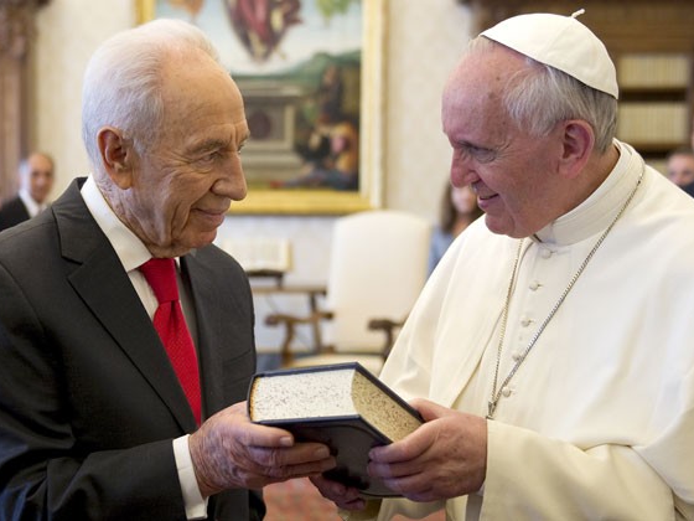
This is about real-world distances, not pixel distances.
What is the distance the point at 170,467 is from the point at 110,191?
557 mm

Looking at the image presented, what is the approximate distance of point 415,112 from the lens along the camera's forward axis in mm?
9549

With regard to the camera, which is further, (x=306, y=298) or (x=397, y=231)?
(x=306, y=298)

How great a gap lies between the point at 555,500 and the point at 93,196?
3.48ft

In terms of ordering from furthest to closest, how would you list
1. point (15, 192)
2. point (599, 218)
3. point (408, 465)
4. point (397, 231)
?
point (15, 192)
point (397, 231)
point (599, 218)
point (408, 465)

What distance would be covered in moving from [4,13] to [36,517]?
320 inches

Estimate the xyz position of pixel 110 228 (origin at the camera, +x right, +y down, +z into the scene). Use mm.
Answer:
(-461, -62, 2002)

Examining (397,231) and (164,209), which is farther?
(397,231)

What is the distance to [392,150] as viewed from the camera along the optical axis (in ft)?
31.4

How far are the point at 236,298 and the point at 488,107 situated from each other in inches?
29.0

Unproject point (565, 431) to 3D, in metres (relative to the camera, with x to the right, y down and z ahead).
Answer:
(0.42, 0.33, 1.95)

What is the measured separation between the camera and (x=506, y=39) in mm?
1994

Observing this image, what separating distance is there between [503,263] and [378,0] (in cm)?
750

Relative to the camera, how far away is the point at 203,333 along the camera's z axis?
2.13 m

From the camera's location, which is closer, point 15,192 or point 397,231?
point 397,231

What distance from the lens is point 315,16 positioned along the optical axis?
951cm

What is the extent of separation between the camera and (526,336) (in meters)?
2.15

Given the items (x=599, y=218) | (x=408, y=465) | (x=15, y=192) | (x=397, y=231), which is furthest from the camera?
(x=15, y=192)

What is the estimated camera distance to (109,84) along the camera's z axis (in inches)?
75.8

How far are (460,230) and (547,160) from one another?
4715mm

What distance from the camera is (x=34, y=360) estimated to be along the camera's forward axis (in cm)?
180

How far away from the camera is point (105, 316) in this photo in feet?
6.20

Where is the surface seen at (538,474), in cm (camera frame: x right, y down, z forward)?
(35, 39, 185)
